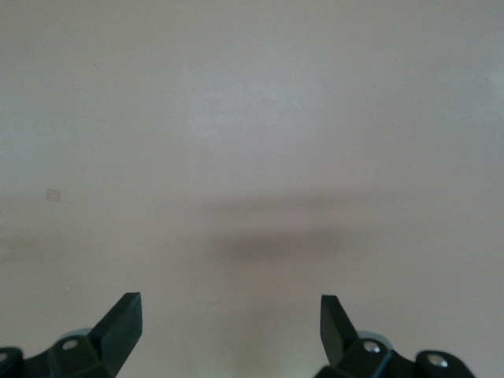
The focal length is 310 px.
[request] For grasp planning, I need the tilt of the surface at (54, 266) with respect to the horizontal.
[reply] 0°.
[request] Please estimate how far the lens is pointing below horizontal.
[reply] 81°.
